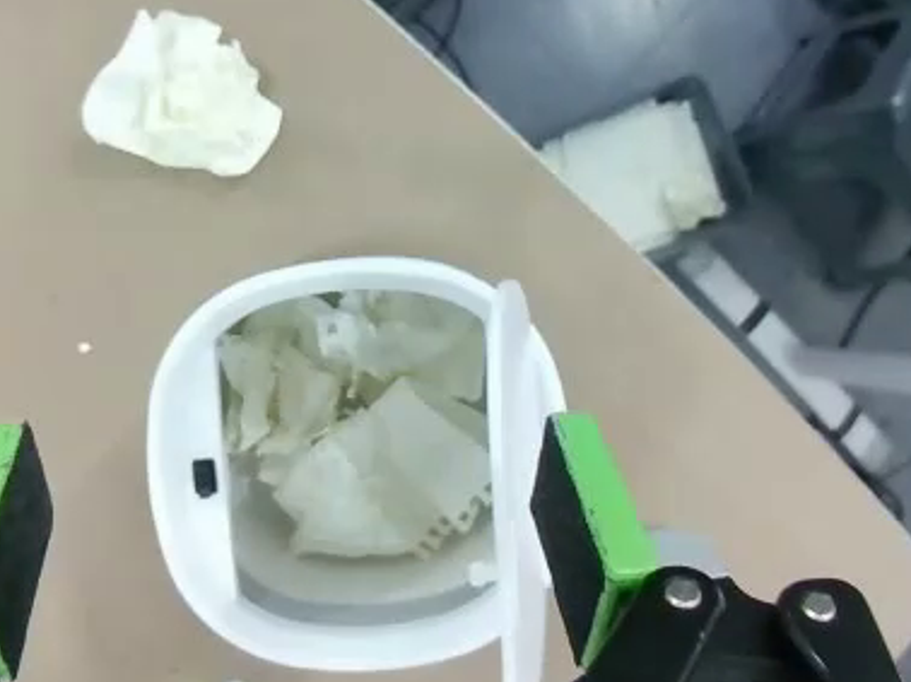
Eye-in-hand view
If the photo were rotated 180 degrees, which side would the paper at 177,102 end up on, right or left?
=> right
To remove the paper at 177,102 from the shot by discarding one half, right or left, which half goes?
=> left
